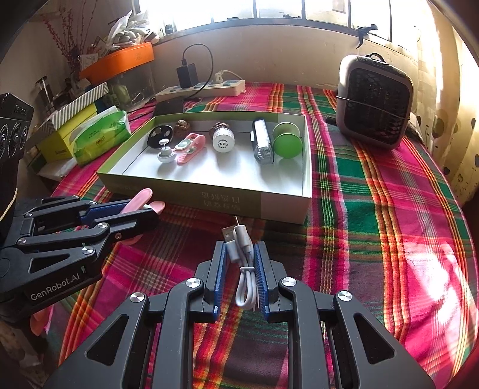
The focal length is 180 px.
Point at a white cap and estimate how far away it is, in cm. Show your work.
Location: (223, 138)
Edge pixels: (212, 140), (234, 140)
Size in the image = 234 − 212 = 22 px
Real size ≈ 2.6 cm
Distance = focal length × real size ÷ size in the image = 180 × 2.6 ÷ 22 = 21.3 cm
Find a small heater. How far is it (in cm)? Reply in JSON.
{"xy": [374, 92], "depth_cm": 16.3}
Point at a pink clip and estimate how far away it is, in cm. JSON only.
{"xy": [192, 145], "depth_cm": 21.8}
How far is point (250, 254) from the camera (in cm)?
11.6
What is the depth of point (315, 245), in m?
0.137
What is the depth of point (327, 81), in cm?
42.0
